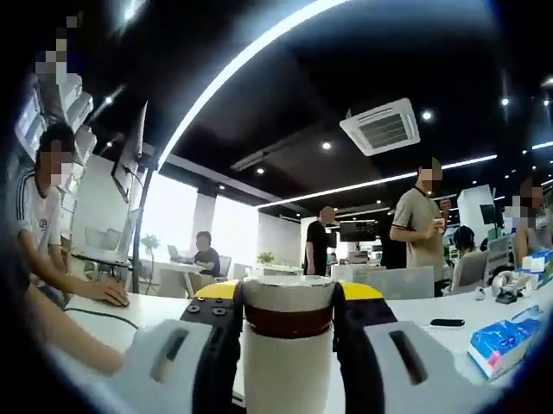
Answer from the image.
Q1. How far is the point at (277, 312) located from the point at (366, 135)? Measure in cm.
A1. Close to 262.1 centimetres.

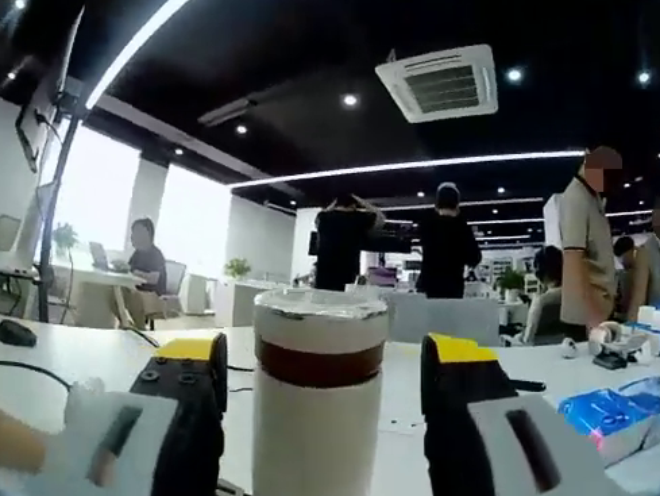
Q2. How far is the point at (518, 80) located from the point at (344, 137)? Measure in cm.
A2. Close to 238.7 centimetres.

